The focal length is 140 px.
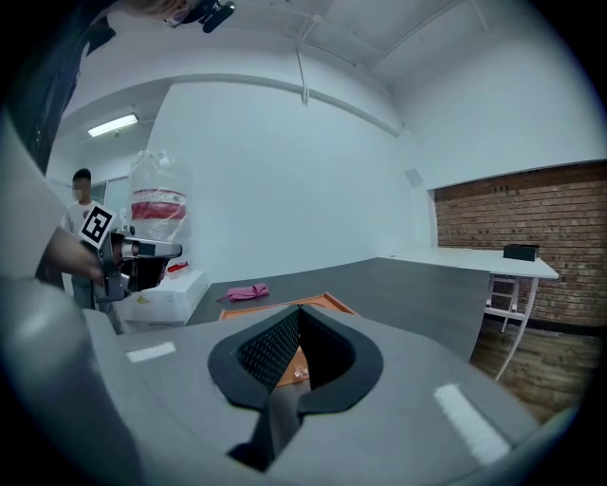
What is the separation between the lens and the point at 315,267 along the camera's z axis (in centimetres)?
86.5

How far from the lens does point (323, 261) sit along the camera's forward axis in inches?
34.91

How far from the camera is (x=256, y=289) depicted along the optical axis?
0.52 meters

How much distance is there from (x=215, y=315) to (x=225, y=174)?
666mm

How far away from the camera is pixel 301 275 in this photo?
0.76 metres

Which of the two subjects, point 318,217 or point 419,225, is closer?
point 318,217

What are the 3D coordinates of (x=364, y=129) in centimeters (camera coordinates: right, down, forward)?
(56.0, -99.7, 105.7)

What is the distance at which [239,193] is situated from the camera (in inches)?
27.50

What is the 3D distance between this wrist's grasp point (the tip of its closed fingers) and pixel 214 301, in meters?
0.51

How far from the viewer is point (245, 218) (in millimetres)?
712

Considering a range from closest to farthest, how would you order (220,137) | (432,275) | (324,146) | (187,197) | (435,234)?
(187,197) < (432,275) < (220,137) < (324,146) < (435,234)

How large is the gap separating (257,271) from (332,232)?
0.52m

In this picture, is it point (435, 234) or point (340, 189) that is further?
point (435, 234)

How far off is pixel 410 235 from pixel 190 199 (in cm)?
174.4

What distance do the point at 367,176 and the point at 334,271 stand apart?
2.629ft

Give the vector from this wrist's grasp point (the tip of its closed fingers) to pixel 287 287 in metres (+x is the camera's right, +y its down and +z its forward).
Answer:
(-0.059, 0.155, 0.493)

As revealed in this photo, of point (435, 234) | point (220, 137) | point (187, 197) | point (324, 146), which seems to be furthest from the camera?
point (435, 234)

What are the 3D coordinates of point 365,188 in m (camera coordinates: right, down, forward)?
(0.485, -0.393, 1.027)

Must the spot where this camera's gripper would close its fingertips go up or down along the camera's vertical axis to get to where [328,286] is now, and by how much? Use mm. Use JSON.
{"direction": "down", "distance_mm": 143}

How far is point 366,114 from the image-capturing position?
3.366 feet

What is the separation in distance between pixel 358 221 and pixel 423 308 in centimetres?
75.6

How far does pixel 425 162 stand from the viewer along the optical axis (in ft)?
3.72

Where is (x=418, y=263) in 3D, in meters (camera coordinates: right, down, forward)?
(0.712, 0.150, 0.736)

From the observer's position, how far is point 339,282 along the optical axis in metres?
0.61

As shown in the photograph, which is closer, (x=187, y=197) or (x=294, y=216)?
(x=187, y=197)

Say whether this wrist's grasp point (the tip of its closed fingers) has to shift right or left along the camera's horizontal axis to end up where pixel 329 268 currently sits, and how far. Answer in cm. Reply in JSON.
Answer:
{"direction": "right", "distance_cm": 17.2}

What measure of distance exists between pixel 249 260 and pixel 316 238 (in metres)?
0.40
